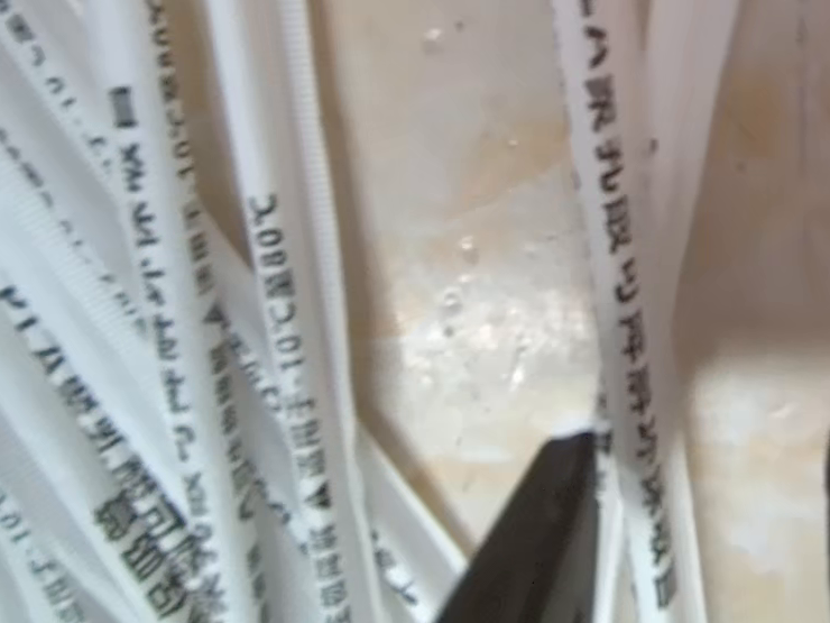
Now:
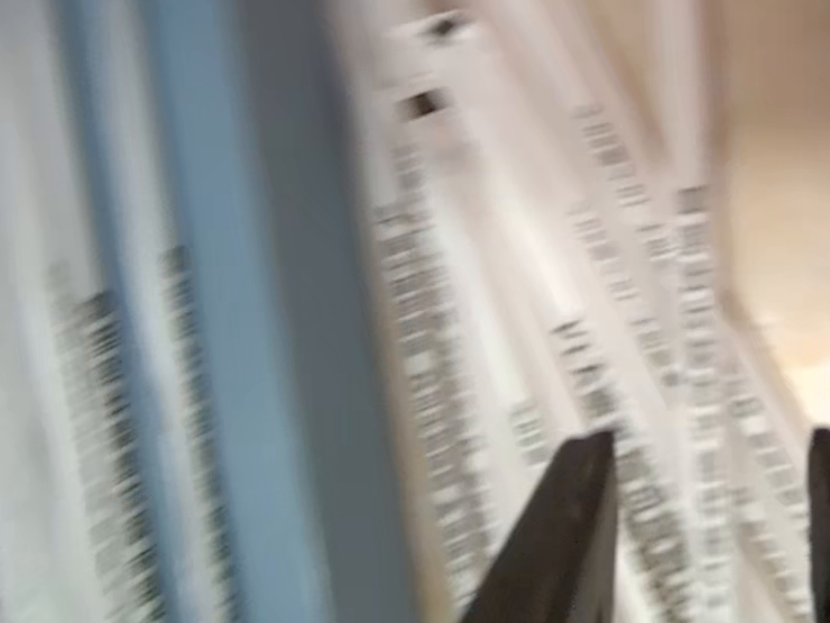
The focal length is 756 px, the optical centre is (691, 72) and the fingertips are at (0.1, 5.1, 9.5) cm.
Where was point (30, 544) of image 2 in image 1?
out of view
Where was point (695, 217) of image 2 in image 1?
[137, 133]
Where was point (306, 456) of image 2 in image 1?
out of view
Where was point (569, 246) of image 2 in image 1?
out of view
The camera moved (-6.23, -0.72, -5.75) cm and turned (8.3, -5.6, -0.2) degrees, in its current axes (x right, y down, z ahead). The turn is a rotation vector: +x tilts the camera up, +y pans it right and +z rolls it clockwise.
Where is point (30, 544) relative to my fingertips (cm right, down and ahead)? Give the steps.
Match in image 1: out of view, so can't triangulate
Estimated depth ≈ 19.5 cm
Right of the camera ≈ -17.1 cm
Down from the camera ≈ 11.4 cm
Offset = (right, down, depth) − fingertips = (-17.1, 11.4, 19.5) − (0.1, 5.1, 9.5) = (-17.2, 6.3, 10.0) cm
Between the fingers? no
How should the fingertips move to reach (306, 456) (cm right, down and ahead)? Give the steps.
Match in image 1: out of view, so can't triangulate
Estimated depth ≈ 14.7 cm
Right of the camera ≈ -7.5 cm
Down from the camera ≈ 7.0 cm
Offset = (right, down, depth) − fingertips = (-7.5, 7.0, 14.7) − (0.1, 5.1, 9.5) = (-7.6, 1.9, 5.2) cm
Between the fingers? no
